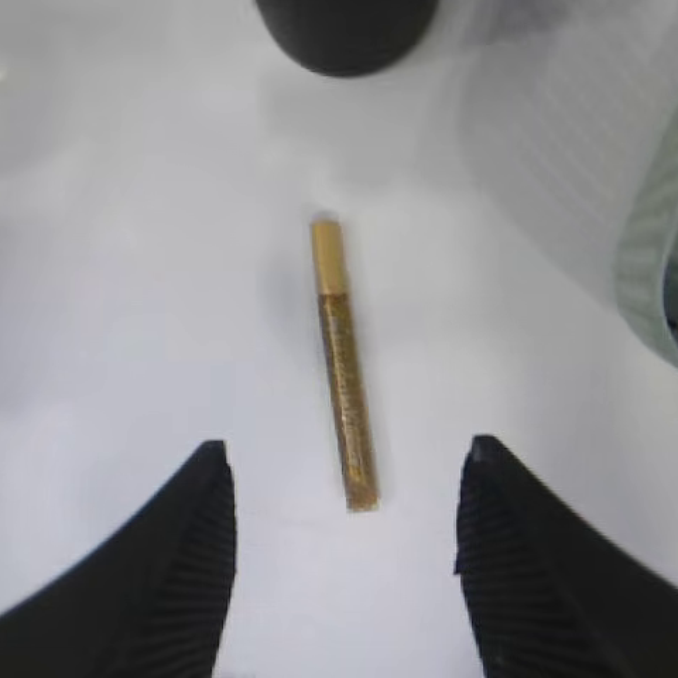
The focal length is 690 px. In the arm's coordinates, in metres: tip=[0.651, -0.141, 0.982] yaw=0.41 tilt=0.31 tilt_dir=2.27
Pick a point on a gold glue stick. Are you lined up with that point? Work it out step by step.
Gold glue stick: pixel (343, 373)
Spot straight below the gripper: (373, 316)
Gap right in the image: about -0.013 m
Gap up in the image: about -0.024 m
Image right, in the arm's axes = (cos(yaw), sin(yaw)) = (cos(0.41), sin(0.41)) = (0.917, 0.399)
Image up, in the arm's axes = (-sin(yaw), cos(yaw)) = (-0.399, 0.917)
Move = gap right * image right + gap up * image up = -0.013 * (0.917, 0.399) + (-0.024) * (-0.399, 0.917) = (-0.002, -0.027) m
Goal = tip + move = (0.651, -0.141) + (-0.002, -0.027) = (0.649, -0.168) m
Distance to move = sqrt((-0.002)^2 + (-0.027)^2) = 0.027 m
Lined up (within 0.02 m)? 0.027 >= 0.02, so no
